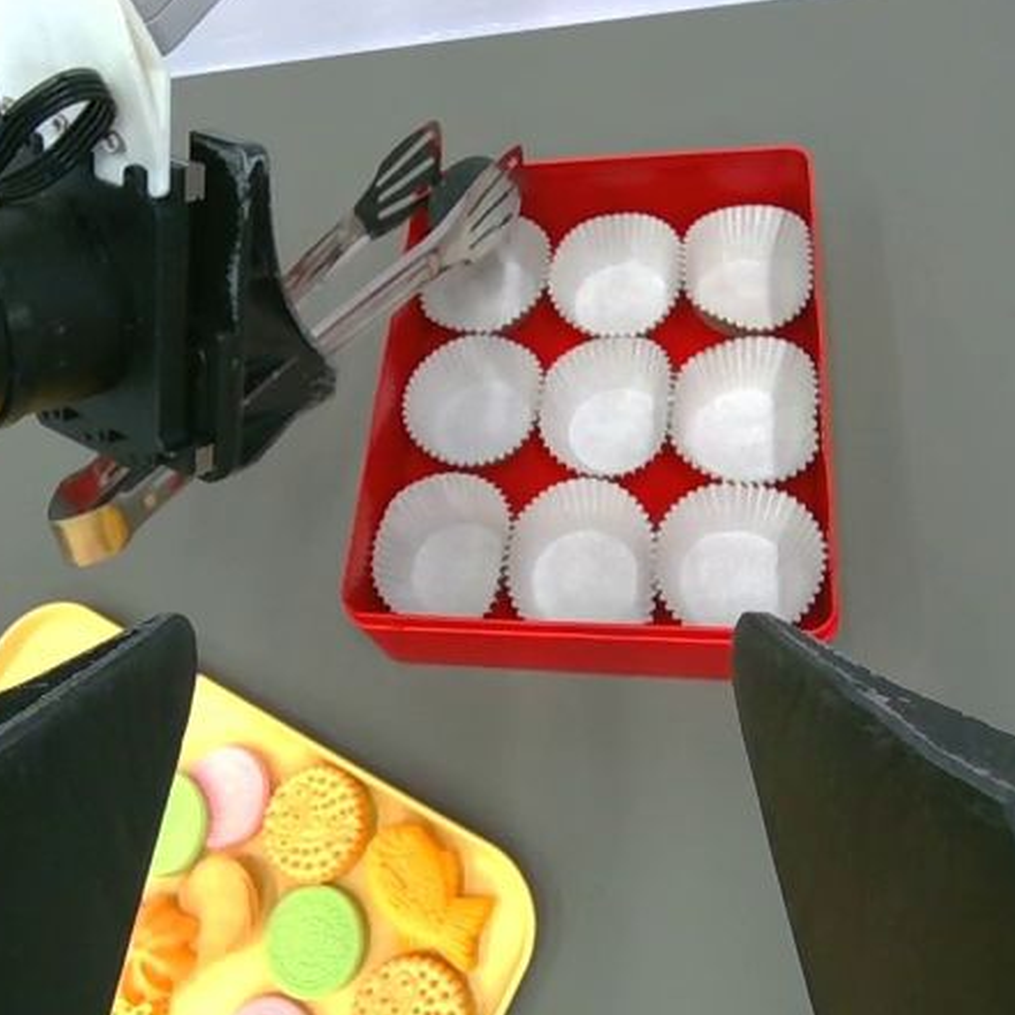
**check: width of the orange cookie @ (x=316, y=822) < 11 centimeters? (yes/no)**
yes

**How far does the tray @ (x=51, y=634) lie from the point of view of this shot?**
46.5 centimeters or so.

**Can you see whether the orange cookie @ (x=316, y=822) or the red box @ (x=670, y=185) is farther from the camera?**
The red box is further away.

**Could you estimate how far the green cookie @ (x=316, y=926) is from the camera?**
Somewhere near 37.2 centimeters.

